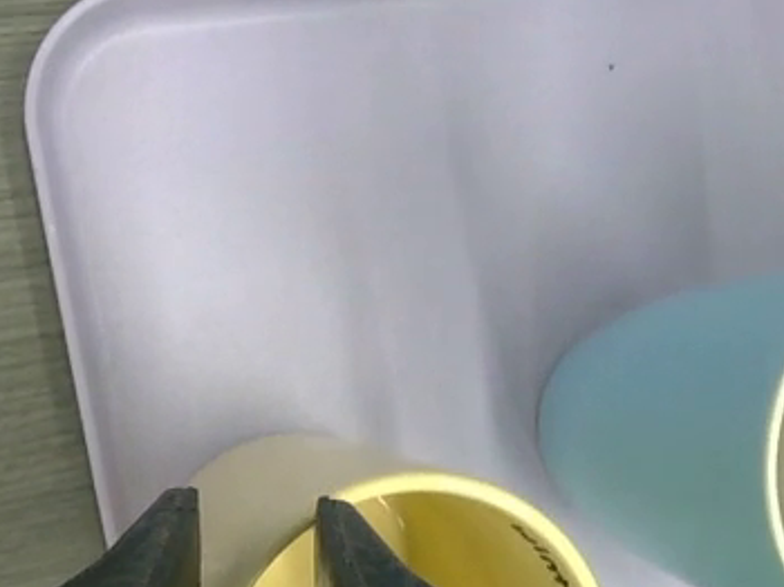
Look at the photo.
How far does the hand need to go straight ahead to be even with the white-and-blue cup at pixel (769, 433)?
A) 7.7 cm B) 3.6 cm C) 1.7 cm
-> C
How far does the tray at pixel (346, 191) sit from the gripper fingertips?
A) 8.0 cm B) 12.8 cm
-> B
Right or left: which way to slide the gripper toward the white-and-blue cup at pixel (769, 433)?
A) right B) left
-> A
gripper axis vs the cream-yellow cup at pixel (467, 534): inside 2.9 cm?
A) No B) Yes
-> A
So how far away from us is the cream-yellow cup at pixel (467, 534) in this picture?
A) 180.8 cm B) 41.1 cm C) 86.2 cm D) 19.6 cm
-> D
